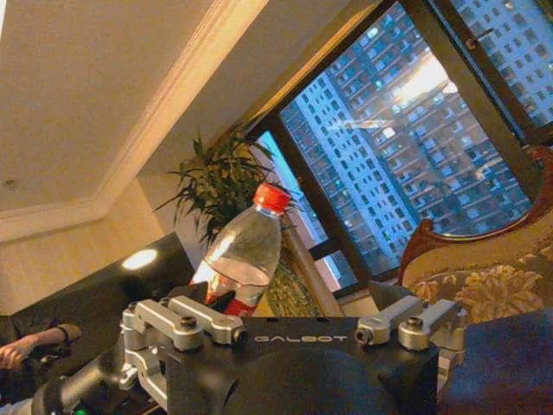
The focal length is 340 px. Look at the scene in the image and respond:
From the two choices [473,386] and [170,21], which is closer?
[473,386]

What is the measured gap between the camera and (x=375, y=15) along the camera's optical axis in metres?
2.288

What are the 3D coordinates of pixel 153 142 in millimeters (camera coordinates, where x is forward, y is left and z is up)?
(2430, 872, 479)

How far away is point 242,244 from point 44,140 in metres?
2.149

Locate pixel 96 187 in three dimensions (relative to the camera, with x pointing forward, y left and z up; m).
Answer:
(2.862, 1.516, 0.184)

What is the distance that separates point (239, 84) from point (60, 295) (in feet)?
5.704

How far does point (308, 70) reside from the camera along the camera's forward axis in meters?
2.620

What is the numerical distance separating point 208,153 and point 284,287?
3.390 feet

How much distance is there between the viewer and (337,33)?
2.375m

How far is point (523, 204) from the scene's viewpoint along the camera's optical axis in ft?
6.837

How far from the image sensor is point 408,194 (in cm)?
246.8

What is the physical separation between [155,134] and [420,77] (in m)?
1.850

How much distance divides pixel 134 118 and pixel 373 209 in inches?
73.31

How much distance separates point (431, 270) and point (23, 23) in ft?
6.682

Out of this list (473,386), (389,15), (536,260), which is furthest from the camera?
(389,15)

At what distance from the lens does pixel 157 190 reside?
2833 mm

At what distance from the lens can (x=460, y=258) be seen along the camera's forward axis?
1.551m

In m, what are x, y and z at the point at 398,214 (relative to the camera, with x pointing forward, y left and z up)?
(2.539, -0.929, -0.045)

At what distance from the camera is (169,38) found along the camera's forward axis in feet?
5.912

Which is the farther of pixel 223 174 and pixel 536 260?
pixel 223 174

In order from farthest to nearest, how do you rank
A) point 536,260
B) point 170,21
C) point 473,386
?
point 170,21 > point 536,260 > point 473,386

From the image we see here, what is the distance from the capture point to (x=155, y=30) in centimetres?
170.3
